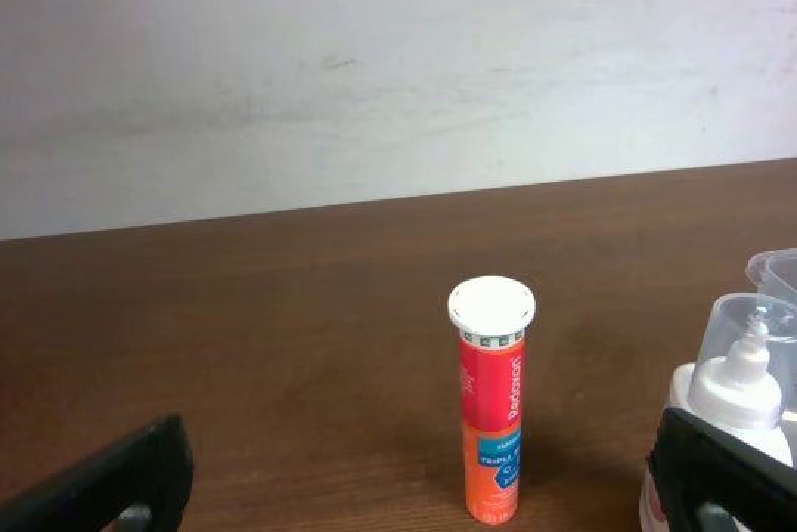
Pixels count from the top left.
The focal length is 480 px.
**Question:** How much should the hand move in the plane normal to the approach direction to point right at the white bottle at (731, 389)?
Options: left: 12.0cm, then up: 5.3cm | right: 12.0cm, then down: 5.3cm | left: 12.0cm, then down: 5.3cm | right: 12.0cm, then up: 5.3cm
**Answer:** right: 12.0cm, then down: 5.3cm

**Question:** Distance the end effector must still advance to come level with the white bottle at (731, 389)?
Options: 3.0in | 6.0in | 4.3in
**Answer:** 3.0in

